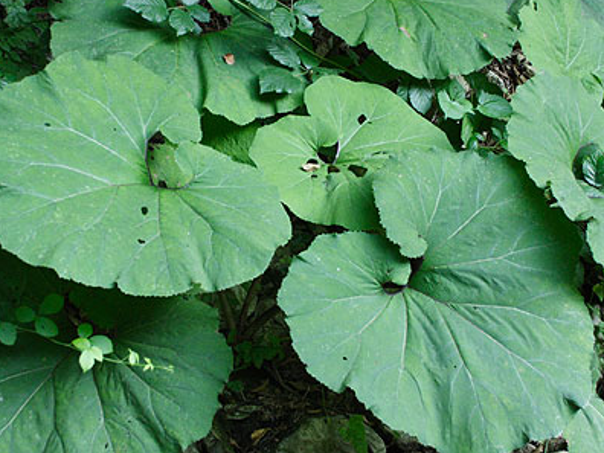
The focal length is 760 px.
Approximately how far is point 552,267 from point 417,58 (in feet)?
2.57

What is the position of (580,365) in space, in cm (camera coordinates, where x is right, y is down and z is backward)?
(70, 35, -194)

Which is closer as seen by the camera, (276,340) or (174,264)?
(174,264)

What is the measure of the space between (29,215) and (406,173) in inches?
38.9

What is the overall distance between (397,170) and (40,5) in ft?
4.61

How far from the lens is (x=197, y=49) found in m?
2.26

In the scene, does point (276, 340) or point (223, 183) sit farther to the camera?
point (276, 340)

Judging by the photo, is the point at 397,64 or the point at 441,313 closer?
the point at 441,313

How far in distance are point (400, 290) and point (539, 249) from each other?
398 mm

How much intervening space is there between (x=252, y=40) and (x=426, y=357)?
3.60ft

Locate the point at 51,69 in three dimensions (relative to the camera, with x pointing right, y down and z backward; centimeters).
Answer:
(-64, -40, -191)

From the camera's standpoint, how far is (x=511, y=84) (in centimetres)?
321

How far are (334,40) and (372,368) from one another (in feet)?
5.05

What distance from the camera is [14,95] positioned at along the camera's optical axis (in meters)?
1.85

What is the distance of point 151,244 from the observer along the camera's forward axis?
1.74 meters

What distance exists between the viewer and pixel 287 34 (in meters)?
2.21

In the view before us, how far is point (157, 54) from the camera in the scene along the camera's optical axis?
222 centimetres

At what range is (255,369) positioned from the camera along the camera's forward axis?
2.37 metres

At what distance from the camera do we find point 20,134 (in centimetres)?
180

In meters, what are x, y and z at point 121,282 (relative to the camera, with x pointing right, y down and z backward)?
(-0.40, 0.12, -1.68)

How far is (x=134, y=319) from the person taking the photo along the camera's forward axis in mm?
1973
